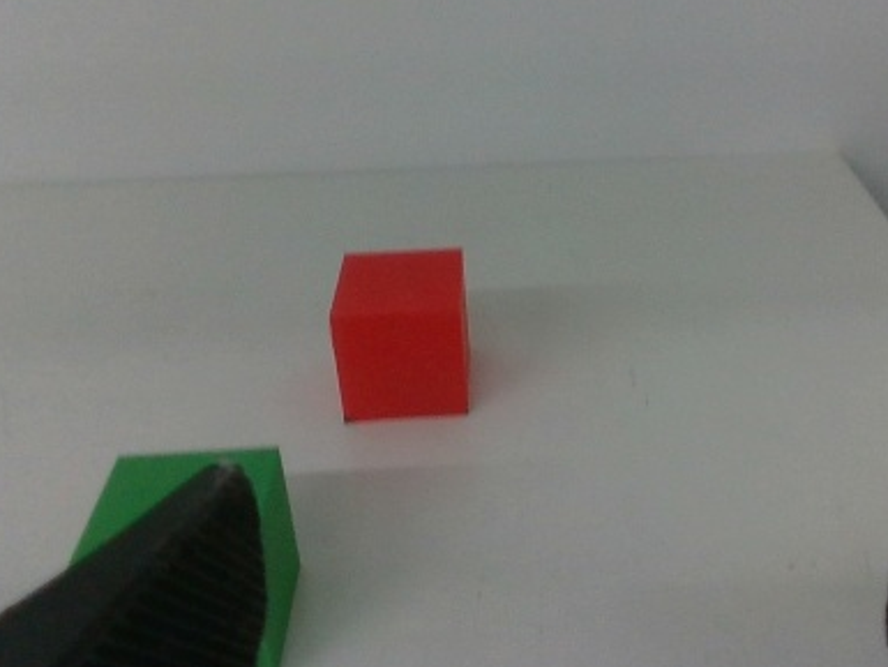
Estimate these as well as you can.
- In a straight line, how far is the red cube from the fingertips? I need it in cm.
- Approximately 27.8 cm
